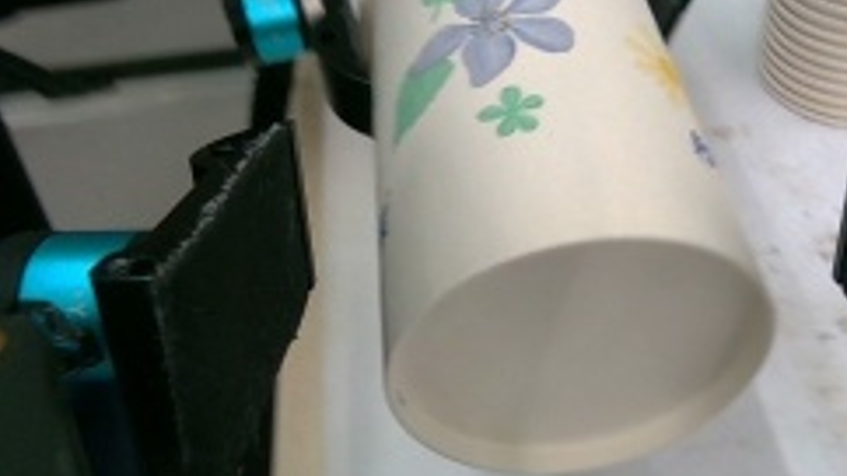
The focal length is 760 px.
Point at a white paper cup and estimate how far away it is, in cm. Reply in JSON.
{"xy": [572, 299], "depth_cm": 9.2}
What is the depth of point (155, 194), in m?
1.254
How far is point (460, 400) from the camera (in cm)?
10.1
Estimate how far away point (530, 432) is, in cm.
10.7
